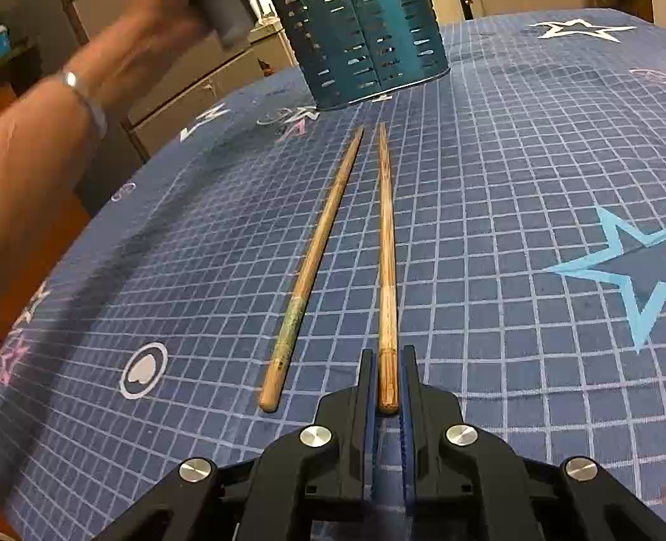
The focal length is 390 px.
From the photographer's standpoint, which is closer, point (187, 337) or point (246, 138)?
point (187, 337)

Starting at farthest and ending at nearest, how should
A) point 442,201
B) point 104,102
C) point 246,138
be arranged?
1. point 246,138
2. point 104,102
3. point 442,201

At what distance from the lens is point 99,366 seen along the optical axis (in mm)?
212

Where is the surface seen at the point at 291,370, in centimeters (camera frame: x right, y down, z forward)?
(-1.7, 4.0, 15.3)

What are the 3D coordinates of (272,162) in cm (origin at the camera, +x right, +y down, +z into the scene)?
(-5.3, -9.2, 32.6)

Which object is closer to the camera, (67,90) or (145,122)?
(67,90)

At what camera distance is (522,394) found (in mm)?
107

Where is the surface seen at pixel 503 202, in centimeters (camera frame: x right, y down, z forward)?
(8.2, -3.3, 17.5)

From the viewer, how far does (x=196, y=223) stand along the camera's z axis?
0.298 meters

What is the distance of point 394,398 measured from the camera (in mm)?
119

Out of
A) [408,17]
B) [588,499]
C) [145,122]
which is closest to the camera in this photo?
[588,499]

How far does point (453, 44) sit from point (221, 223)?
375 mm

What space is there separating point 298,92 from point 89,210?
849 mm

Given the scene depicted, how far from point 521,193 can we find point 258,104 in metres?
0.463

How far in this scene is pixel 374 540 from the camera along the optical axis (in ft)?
0.305

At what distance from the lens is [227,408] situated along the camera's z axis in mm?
151

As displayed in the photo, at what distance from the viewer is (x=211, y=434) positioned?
14.4 cm

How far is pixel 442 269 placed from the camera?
0.160 m

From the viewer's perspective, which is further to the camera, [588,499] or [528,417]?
[528,417]

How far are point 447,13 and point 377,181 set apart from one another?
2.772 m

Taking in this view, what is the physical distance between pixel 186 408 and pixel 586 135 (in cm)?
26.1

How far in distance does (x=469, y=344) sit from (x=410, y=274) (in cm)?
4.6

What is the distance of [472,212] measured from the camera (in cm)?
17.8
